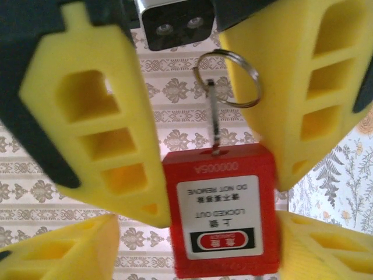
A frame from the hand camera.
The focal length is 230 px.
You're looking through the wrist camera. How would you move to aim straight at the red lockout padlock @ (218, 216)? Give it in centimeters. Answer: right: 0.8; up: 1.6
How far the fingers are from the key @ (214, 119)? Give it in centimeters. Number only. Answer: 4.6
